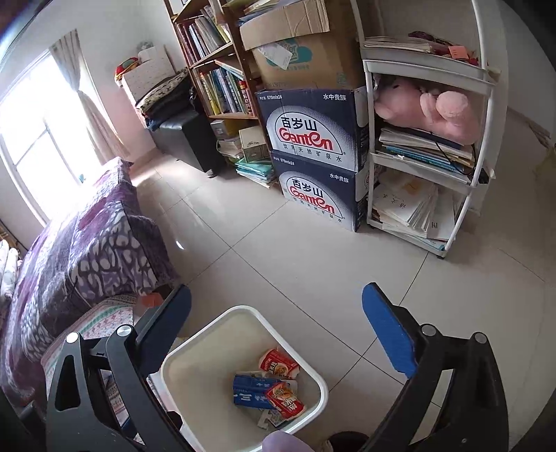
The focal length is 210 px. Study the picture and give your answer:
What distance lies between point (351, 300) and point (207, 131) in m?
1.064

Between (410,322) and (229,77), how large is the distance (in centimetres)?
92.3

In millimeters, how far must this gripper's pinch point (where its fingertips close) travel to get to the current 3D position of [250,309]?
227

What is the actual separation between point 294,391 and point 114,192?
3.048 ft

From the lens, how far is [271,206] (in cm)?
91.5

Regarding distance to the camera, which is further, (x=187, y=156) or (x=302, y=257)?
(x=187, y=156)

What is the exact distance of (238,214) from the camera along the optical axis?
36.95 inches

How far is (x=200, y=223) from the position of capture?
37.99 inches

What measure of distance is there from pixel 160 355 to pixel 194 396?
1.210 ft

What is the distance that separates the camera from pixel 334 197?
66.8 cm

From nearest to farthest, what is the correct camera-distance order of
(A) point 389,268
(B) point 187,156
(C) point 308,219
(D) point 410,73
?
(D) point 410,73
(A) point 389,268
(C) point 308,219
(B) point 187,156

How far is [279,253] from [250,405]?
1.618 feet

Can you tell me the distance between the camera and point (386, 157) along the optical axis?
468 mm

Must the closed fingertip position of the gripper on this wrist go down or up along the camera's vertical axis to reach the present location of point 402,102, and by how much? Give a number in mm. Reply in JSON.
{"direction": "up", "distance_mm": 322}

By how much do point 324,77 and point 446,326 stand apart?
73.3 centimetres

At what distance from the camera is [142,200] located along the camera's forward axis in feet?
4.461

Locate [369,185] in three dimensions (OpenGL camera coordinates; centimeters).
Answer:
(26.9, 12.3, -58.7)

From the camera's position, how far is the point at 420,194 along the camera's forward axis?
1.881 feet

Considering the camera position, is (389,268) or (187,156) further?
(187,156)

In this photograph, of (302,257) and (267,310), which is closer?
(267,310)

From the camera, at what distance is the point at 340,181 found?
60.8cm

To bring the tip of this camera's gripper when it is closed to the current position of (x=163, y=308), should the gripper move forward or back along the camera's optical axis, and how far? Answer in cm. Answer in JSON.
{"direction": "back", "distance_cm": 4.7}

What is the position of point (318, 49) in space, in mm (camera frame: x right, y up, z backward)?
(95, 415, -368)

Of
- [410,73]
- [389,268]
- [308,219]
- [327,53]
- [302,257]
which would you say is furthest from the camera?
[308,219]

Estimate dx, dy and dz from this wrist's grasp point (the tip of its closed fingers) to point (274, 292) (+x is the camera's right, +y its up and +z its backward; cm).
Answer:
(-1.4, -16.4, -50.6)

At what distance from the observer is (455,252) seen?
535 millimetres

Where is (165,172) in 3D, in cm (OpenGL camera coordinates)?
(-94.5, 45.9, -158.5)
